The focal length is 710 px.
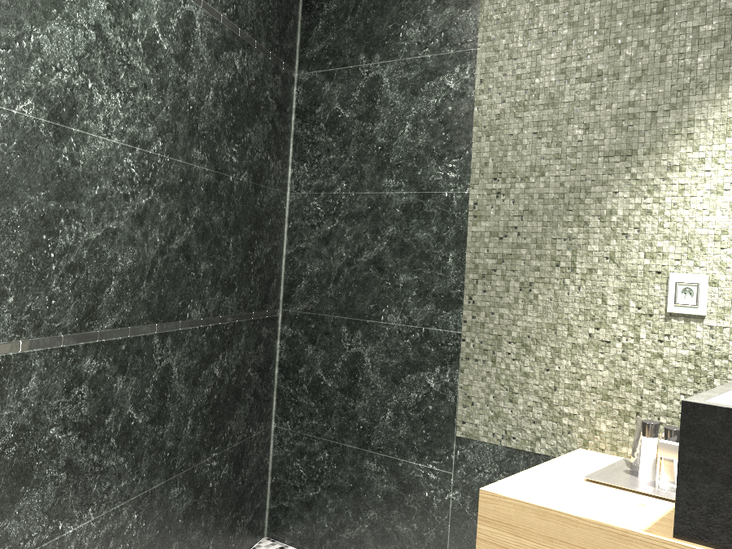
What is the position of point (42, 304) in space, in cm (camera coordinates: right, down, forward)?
(-81, 8, 194)

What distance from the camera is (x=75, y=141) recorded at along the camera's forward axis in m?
2.01

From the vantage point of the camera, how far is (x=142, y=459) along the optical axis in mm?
2424

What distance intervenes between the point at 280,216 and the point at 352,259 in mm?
447

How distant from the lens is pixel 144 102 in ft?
7.51

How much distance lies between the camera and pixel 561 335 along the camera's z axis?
245cm

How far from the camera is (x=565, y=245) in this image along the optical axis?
245 centimetres

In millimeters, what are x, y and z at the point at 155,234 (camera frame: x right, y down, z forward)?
(-669, -129, 2401)

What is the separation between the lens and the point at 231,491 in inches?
121

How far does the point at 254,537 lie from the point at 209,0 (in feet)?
7.52

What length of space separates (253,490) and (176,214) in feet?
4.63

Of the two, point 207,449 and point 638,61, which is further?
point 207,449

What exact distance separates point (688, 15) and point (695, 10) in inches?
1.0

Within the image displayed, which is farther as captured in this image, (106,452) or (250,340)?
(250,340)

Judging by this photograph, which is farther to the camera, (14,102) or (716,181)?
(716,181)

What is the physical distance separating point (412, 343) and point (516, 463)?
641 millimetres

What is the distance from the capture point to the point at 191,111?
2555mm

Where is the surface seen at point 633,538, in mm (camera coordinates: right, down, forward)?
(632, 628, 1628)

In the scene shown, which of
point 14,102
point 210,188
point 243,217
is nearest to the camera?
point 14,102

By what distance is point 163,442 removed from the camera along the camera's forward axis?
100.0 inches

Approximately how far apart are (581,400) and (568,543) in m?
0.74

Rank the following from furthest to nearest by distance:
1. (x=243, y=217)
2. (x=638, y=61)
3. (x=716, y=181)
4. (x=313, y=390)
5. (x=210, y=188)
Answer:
(x=313, y=390) > (x=243, y=217) > (x=210, y=188) > (x=638, y=61) > (x=716, y=181)

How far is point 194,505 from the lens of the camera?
109 inches
